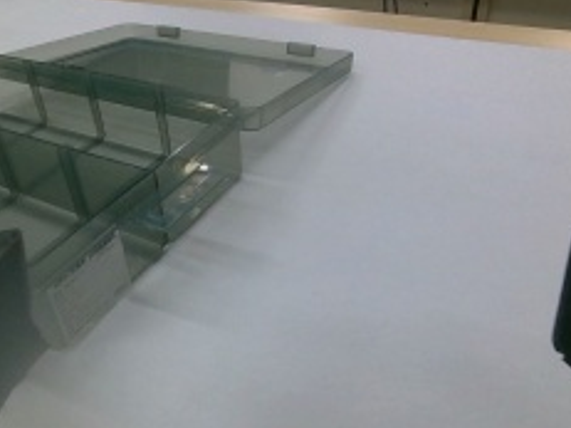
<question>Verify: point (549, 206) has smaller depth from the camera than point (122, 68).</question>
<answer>yes</answer>
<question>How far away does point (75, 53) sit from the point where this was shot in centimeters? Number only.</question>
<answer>41.7</answer>
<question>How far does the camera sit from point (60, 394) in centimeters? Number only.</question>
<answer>17.2</answer>
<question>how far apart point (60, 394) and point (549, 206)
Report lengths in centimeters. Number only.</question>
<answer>21.0</answer>
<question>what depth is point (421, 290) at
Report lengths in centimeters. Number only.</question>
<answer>20.5</answer>
